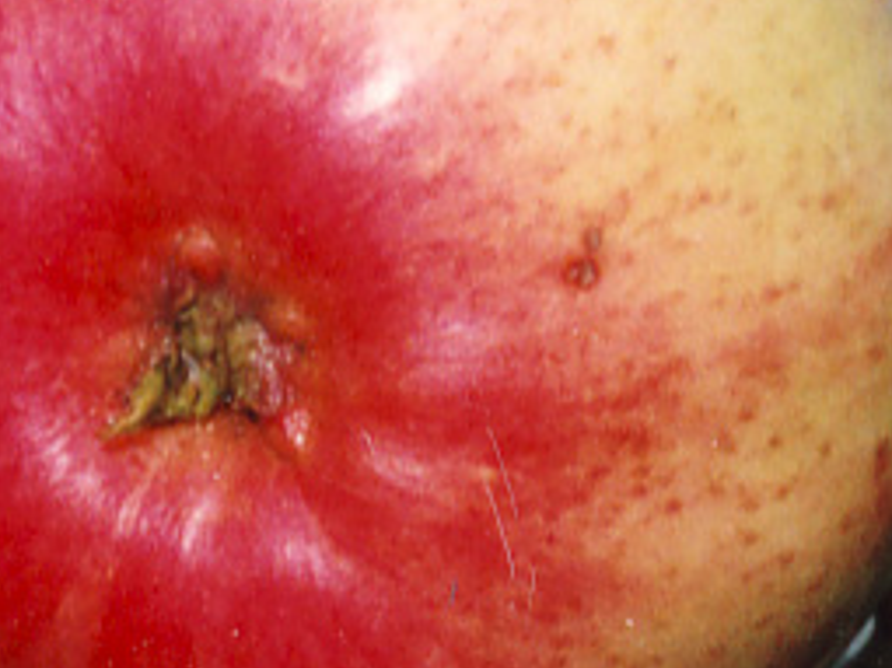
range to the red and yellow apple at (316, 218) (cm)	21.2
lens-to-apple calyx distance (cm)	22.0
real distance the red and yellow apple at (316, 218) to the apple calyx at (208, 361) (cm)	1.3
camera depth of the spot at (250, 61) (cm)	20.9
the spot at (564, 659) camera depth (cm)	21.3
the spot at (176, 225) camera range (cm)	21.9
